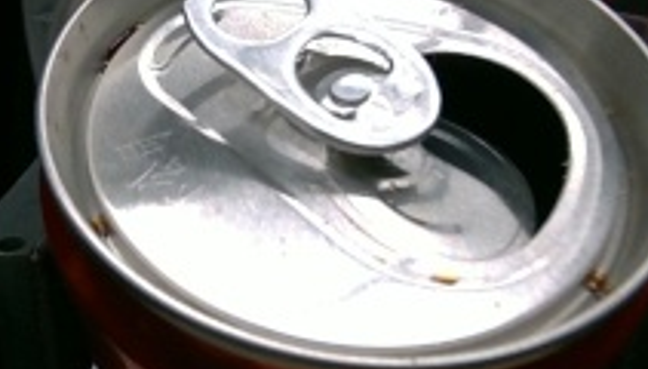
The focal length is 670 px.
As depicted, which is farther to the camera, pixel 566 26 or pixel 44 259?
pixel 566 26

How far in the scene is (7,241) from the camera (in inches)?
2.93

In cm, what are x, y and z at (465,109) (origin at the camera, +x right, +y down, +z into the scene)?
(1.9, -1.0, 9.3)

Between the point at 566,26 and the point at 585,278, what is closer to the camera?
the point at 585,278

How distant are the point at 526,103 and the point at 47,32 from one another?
19.8 centimetres

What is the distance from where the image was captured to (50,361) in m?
0.075

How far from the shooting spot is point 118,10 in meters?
0.087

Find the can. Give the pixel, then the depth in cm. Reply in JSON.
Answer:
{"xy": [354, 238], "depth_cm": 7.4}

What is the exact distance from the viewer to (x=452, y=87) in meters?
0.093

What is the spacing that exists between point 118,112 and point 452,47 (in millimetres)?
46

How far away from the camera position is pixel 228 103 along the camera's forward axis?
0.269ft

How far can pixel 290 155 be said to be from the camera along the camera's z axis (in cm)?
7.9

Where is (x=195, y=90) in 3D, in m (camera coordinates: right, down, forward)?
(-0.016, -0.012, 0.083)

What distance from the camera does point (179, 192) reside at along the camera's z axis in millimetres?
75

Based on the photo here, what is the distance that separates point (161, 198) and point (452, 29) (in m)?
0.048

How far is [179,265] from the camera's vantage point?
7.0 cm
